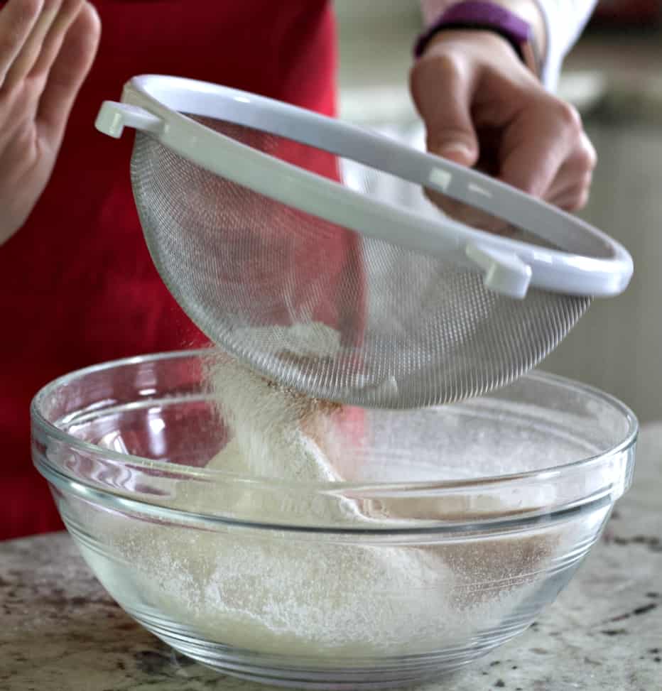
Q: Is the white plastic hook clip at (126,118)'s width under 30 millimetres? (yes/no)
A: Yes
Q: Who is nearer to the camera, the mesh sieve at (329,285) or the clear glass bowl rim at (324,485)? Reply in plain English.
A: Between the clear glass bowl rim at (324,485) and the mesh sieve at (329,285), the nearer to the camera turns out to be the clear glass bowl rim.
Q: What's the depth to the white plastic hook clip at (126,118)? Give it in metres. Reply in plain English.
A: The white plastic hook clip at (126,118) has a depth from the camera of 0.665 metres.
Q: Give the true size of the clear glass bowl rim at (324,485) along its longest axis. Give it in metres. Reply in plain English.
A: Tip to tip, the clear glass bowl rim at (324,485) measures about 0.212 metres.
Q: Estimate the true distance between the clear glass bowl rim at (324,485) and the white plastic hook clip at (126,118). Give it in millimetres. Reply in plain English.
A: The segment joining the clear glass bowl rim at (324,485) and the white plastic hook clip at (126,118) has a length of 160 millimetres.
